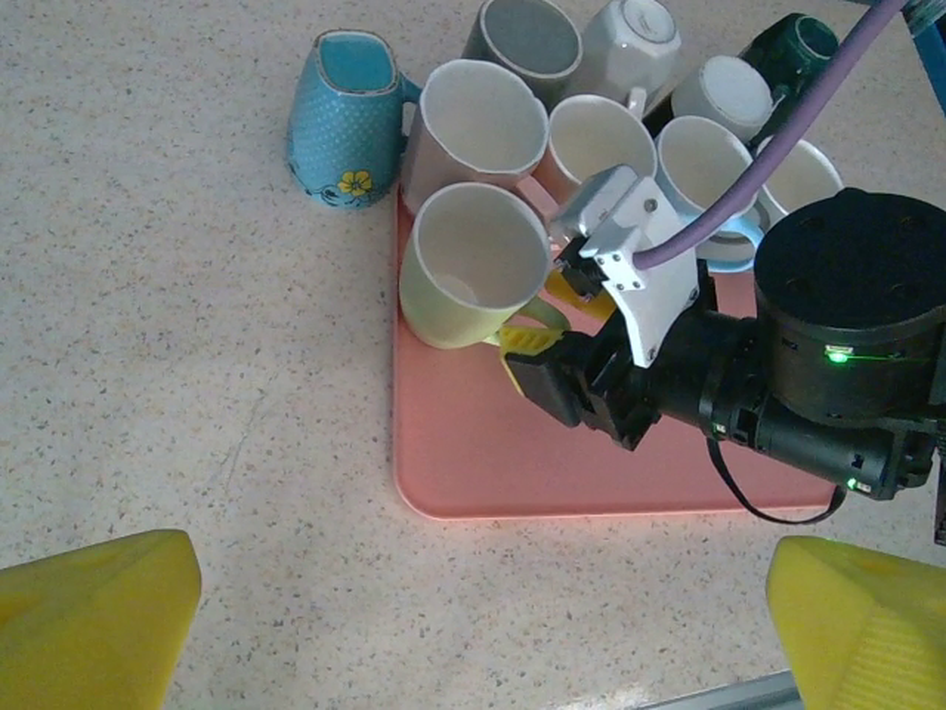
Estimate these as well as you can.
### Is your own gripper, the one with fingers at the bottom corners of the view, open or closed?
My gripper is open, with its two yellow fingers wide apart.

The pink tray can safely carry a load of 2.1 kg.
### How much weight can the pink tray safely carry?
The pink tray can safely carry 2.1 kg.

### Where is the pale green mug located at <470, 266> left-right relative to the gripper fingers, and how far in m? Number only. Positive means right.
-0.008

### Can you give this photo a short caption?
Robot arm among mugs on a pink tray

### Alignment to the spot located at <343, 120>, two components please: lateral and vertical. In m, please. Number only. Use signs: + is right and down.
-0.086, -0.041

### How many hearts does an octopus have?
An octopus has three hearts.

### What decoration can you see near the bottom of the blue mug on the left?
It has a yellow flower near its base.

